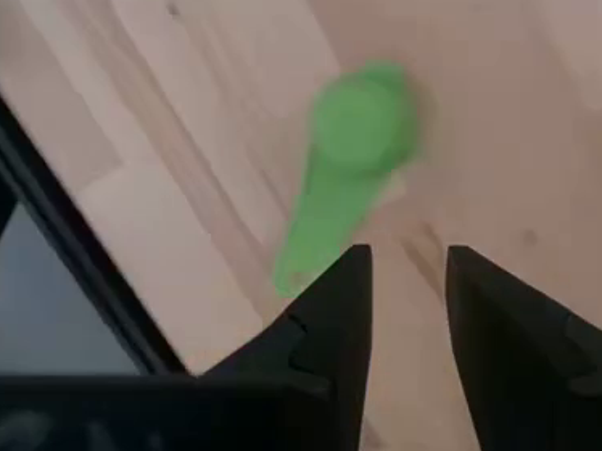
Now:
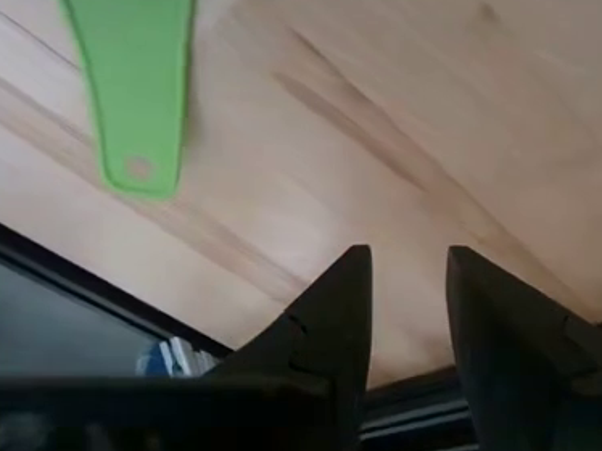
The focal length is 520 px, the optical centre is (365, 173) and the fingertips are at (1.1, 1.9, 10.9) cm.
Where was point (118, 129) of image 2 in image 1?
[293, 254]
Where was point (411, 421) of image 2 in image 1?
out of view
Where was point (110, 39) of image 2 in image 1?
[325, 199]
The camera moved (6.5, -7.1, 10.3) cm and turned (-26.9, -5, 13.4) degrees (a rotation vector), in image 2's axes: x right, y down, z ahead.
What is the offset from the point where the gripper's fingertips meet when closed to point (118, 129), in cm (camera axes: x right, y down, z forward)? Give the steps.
Same point in image 1: (293, 254)
Lens distortion: small
With the camera's turn undone = (293, 254) rotated by (26.9, 5, -13.4) degrees = (329, 16)
Parallax in x = 329 - 118 = 211 px
Pixels from centre = 329 - 365 = -36 px
Depth = (focal length · move right - pixels from centre · move ahead) / parallax = (520 · 6.5 - (-36) · 10.3) / 211 = (3380 - (-370.8)) / 211 = 3750.8 / 211 = 17.8 cm
Right of the camera = (x - centre x) · depth / focal length = (118 - 365) · 17.8 / 520 = -8.5 cm
Down from the camera = (y - centre y) · depth / focal length = (129 - 173) · 17.8 / 520 = -1.5 cm
Offset = (right, down, depth) - fingertips = (-8.5, -1.5, 17.8) - (1.1, 1.9, 10.9) = (-9.6, -3.4, 6.9) cm
Between the fingers? no
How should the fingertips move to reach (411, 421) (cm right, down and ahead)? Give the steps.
Same point in image 1: out of view, so can't triangulate
Estimated depth ≈ 31.1 cm
Right of the camera = (x - centre x) · depth / focal length = (411 - 365) · 31.1 / 520 = 2.8 cm
Down from the camera = (y - centre y) · depth / focal length = (421 - 173) · 31.1 / 520 = 14.8 cm
Offset = (right, down, depth) - fingertips = (2.8, 14.8, 31.1) - (1.1, 1.9, 10.9) = (1.7, 12.9, 20.2) cm
Between the fingers? no
